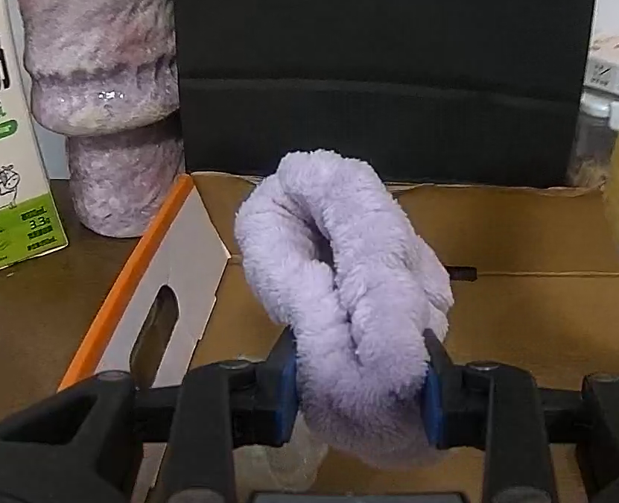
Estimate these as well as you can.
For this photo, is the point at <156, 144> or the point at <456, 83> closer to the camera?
point at <456, 83>

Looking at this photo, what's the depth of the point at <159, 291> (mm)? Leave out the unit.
291

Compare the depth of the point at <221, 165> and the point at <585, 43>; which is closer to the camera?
point at <585, 43>

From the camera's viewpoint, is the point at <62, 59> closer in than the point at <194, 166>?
Yes.

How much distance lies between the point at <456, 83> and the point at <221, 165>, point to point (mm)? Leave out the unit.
160

